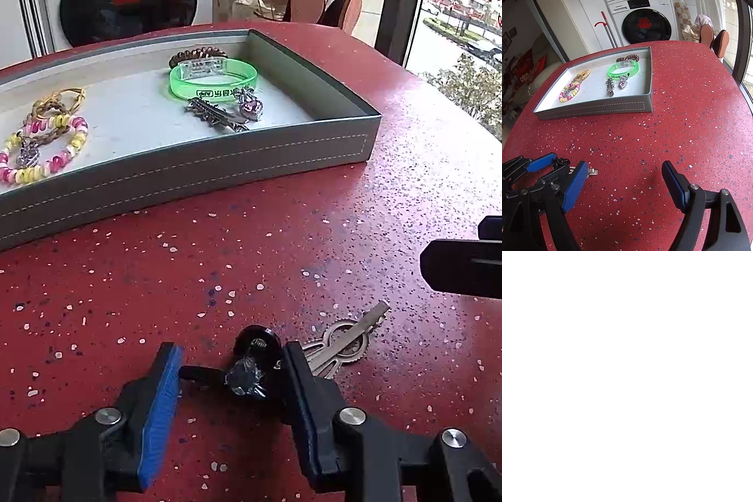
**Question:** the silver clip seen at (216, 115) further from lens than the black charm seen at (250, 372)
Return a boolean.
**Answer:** true

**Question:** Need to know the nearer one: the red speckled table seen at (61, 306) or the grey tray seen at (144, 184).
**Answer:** The closer one is the red speckled table.

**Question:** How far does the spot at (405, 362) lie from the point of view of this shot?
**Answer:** About 0.132 m from the camera.

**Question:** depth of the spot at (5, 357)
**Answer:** 0.117 m.

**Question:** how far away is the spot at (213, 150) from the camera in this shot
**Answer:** Roughly 0.165 m.

